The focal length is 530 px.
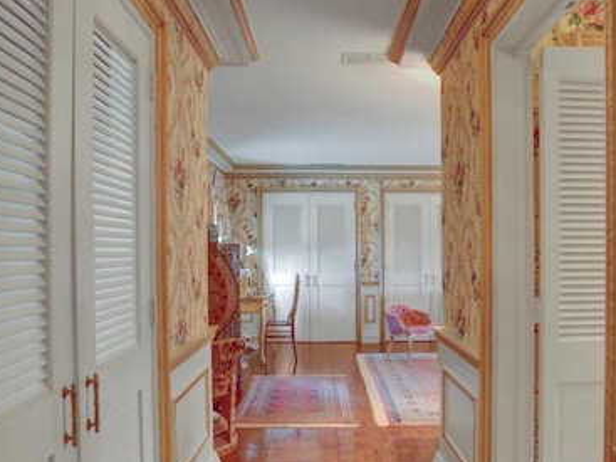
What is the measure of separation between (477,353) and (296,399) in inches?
109

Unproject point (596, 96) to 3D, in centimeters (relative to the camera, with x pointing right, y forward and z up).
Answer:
(111, 201, 51)

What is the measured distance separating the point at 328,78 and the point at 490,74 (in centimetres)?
172

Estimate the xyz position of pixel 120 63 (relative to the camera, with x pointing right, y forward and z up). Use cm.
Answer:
(-60, 179, 54)

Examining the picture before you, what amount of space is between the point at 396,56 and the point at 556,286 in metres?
1.66

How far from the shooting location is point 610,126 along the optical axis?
1.10m

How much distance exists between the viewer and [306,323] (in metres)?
7.56

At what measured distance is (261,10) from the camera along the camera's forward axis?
261cm

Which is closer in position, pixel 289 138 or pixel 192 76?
pixel 192 76

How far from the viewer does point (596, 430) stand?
77.4 inches

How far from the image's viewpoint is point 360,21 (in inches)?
106

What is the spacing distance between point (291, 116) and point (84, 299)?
353 cm

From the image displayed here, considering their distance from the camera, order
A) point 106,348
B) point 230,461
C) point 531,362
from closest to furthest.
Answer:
point 106,348, point 531,362, point 230,461

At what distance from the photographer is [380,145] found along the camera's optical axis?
6018 millimetres

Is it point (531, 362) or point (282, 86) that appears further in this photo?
point (282, 86)

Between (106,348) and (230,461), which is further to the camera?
(230,461)

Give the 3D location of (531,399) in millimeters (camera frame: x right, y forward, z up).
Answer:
(877, 1987, -658)

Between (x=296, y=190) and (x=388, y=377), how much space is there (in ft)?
10.5

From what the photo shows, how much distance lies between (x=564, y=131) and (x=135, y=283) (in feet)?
5.55

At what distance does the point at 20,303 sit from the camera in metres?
1.16

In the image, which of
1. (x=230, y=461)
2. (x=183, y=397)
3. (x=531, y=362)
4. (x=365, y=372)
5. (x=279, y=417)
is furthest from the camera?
(x=365, y=372)

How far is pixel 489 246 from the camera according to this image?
2.04 meters

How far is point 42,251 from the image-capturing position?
1263mm
